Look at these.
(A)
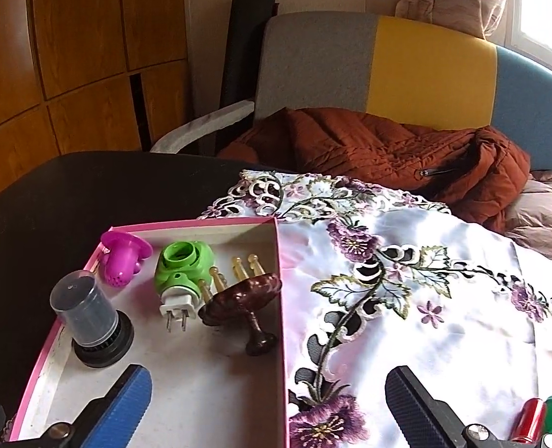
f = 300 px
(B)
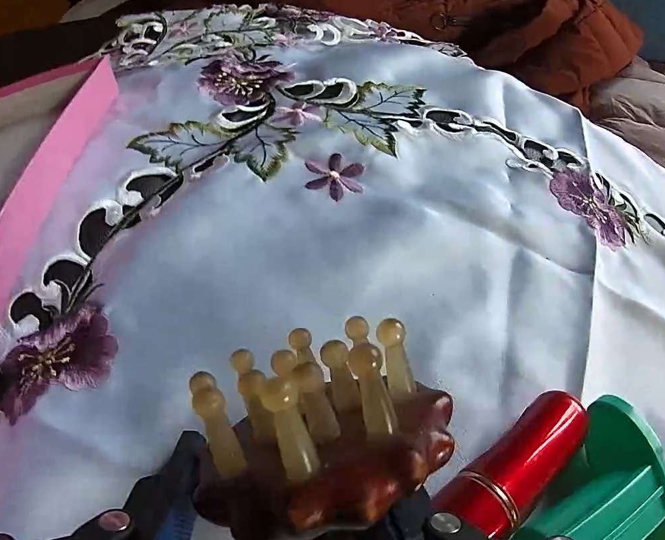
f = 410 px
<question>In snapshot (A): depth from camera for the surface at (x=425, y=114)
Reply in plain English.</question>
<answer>In camera coordinates, the surface at (x=425, y=114) has a depth of 77.4 cm.</answer>
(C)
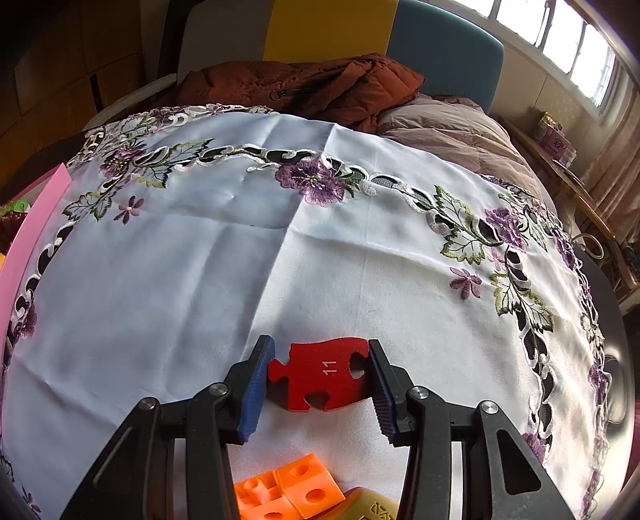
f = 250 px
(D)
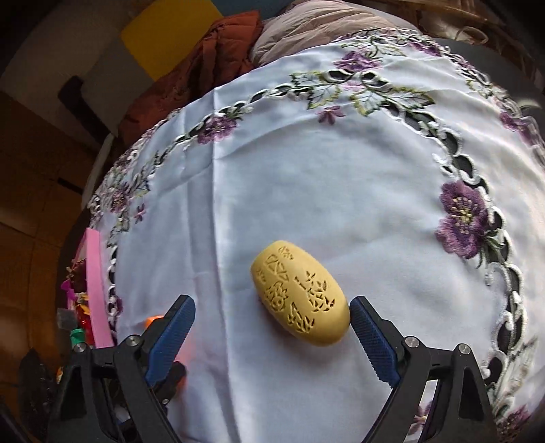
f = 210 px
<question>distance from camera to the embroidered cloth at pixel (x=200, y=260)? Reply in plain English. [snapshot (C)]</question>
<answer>The embroidered cloth at pixel (x=200, y=260) is at a depth of 13.7 cm.</answer>
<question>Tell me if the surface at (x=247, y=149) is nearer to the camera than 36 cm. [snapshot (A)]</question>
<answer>no</answer>
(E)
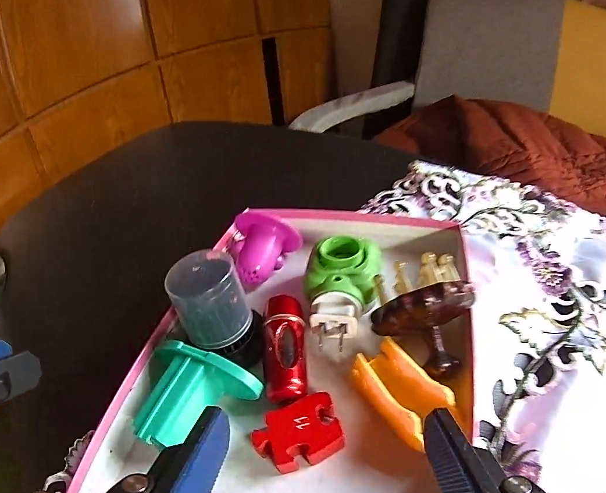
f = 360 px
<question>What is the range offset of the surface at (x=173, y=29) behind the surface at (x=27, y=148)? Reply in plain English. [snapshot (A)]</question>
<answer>Subtracting the depth of the surface at (x=27, y=148) from that of the surface at (x=173, y=29) gives 44.0 cm.</answer>
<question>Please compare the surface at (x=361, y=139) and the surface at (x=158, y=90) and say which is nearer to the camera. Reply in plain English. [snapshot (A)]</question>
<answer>Of the surface at (x=361, y=139) and the surface at (x=158, y=90), the one in front from the camera's view is the surface at (x=361, y=139).</answer>
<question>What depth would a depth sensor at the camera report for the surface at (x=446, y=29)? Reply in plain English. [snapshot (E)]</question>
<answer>The range from the camera to the surface at (x=446, y=29) is 79.6 cm.</answer>
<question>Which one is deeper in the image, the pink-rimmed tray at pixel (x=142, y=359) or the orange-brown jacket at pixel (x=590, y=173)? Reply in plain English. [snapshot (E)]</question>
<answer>Comparing the pink-rimmed tray at pixel (x=142, y=359) and the orange-brown jacket at pixel (x=590, y=173), the more distant object is the orange-brown jacket.</answer>
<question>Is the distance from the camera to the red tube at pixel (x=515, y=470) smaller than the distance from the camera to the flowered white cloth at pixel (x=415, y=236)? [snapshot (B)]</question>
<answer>yes</answer>
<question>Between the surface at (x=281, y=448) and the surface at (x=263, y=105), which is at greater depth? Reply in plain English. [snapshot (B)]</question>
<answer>Between the surface at (x=263, y=105) and the surface at (x=281, y=448), the one that lies farther from the camera is the surface at (x=263, y=105).</answer>
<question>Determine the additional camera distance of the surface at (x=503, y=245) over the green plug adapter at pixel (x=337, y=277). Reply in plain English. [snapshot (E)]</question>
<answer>How much farther the surface at (x=503, y=245) is than the green plug adapter at pixel (x=337, y=277) from the camera: 6.2 cm.</answer>
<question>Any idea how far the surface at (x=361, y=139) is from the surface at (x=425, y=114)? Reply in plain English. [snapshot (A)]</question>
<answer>A string stretched from the surface at (x=361, y=139) to the surface at (x=425, y=114) would measure 28.0 cm.</answer>
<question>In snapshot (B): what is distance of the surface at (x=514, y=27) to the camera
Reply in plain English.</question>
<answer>The distance between the lens and the surface at (x=514, y=27) is 43.1 cm.</answer>
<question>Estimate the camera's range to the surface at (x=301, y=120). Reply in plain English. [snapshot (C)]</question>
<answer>Seen from the camera, the surface at (x=301, y=120) lies at a depth of 25.8 cm.</answer>
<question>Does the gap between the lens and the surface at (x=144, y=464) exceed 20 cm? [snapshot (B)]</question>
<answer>no</answer>
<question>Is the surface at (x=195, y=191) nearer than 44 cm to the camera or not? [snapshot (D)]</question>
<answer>yes</answer>
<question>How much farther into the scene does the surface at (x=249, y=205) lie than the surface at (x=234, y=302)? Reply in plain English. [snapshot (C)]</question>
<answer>Relative to the surface at (x=234, y=302), the surface at (x=249, y=205) is further back by 3.9 cm.</answer>
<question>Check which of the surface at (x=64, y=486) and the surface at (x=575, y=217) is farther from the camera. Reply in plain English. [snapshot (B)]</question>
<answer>From the camera's viewpoint, the farther of the surface at (x=64, y=486) and the surface at (x=575, y=217) is the surface at (x=575, y=217).</answer>
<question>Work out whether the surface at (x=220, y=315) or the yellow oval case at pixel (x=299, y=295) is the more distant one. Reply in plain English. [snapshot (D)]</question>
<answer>Comparing the surface at (x=220, y=315) with the yellow oval case at pixel (x=299, y=295), the object at greater depth is the surface at (x=220, y=315).</answer>
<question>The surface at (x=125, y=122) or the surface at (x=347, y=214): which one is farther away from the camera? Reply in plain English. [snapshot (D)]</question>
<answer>Of the surface at (x=125, y=122) and the surface at (x=347, y=214), the more remote from the camera is the surface at (x=125, y=122).</answer>
